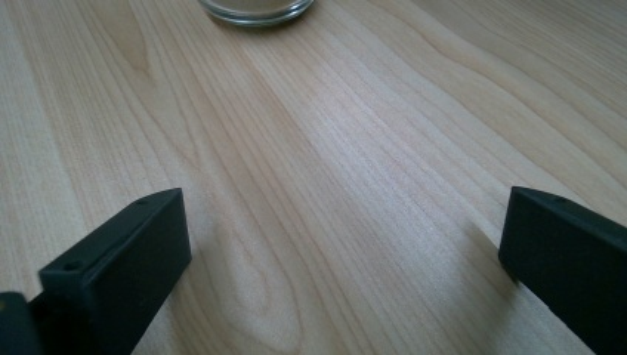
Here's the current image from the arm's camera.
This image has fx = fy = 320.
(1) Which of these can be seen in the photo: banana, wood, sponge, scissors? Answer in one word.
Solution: Wood
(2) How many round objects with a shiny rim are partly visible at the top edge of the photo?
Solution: There is one round object with a shiny rim at the top edge.
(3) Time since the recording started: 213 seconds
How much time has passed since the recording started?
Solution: 213 seconds
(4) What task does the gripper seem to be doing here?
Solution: The open gripper seems to be moving over a surface, perhaps to reach for a round object, though the exact task isn't clear.
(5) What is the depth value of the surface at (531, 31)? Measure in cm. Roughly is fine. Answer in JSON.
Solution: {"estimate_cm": 18}
